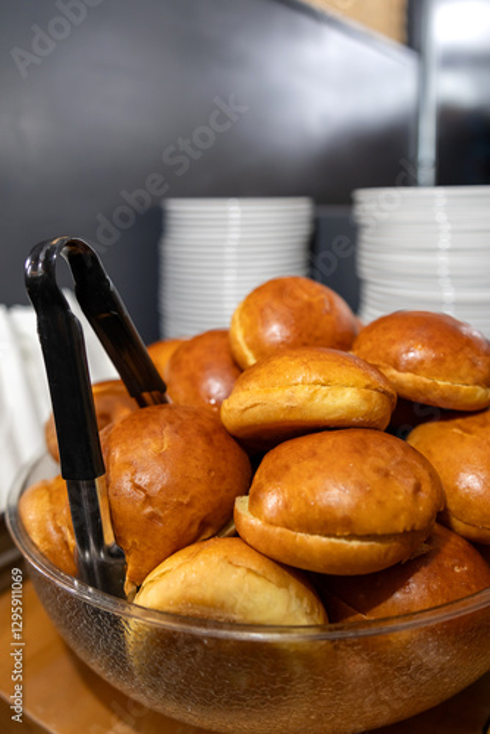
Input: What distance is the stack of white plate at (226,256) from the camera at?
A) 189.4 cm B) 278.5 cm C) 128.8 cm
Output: C
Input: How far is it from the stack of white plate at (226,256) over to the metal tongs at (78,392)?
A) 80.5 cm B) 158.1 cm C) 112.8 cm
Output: A
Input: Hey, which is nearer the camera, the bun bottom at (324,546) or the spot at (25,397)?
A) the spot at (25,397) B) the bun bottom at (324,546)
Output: B
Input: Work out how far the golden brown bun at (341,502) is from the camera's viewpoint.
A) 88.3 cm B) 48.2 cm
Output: B
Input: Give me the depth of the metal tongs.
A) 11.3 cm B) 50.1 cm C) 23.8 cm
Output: B
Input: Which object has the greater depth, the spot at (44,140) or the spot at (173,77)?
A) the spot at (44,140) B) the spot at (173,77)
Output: B
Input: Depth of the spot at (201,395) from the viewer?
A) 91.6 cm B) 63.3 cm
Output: B
